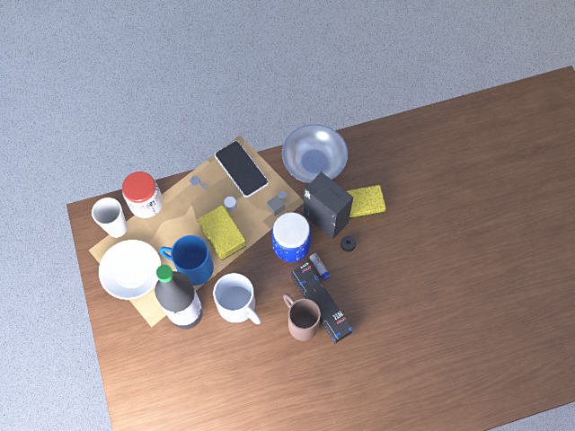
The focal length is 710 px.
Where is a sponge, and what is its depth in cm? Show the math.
Location: (367, 201)
Opposite edges: (363, 187), (368, 215)
Span in pixels = sqrt((368 - 363)^2 + (215 - 187)^2) = 28 px
Real span: about 6.8 cm
Depth = focal length * real span / span in pixels = 710 * 6.8 / 28 = 172.4 cm
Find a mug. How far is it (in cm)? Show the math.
Location: (302, 318)
Opposite edges: (300, 299), (307, 340)
Span in pixels = sqrt((307 - 300)^2 + (340 - 299)^2) = 42 px
Real span: about 9.2 cm
Depth = focal length * real span / span in pixels = 710 * 9.2 / 42 = 155.5 cm
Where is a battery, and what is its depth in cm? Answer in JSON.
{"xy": [320, 267], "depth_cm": 162.6}
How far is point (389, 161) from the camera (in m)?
1.75
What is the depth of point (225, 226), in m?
1.64
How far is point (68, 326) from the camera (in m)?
2.45
